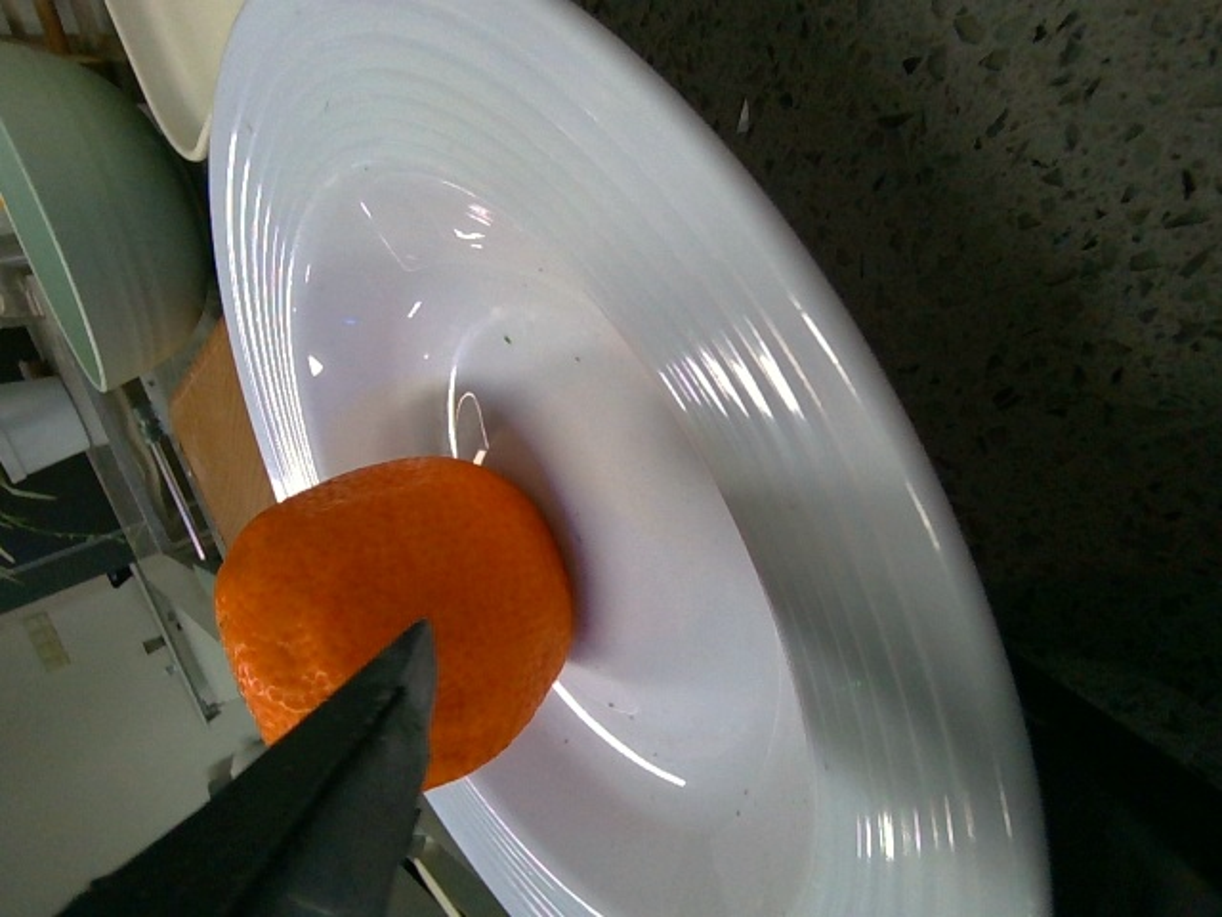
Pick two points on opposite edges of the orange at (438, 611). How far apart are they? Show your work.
Real size ≈ 6.5 cm
Opposite edges: (241, 687), (562, 564)
Size in the image = √((562 - 241)² + (687 - 564)²) = 344 px
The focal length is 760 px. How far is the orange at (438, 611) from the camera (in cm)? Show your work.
Depth = focal length × real size / size in the image = 760 × 6.5 / 344 = 14.4 cm
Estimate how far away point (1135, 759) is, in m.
0.07
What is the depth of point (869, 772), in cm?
8.0
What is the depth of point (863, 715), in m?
0.08
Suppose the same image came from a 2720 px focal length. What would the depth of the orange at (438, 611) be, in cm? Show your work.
Depth = focal length × real size / size in the image = 2720 × 6.5 / 344 = 51.4 cm
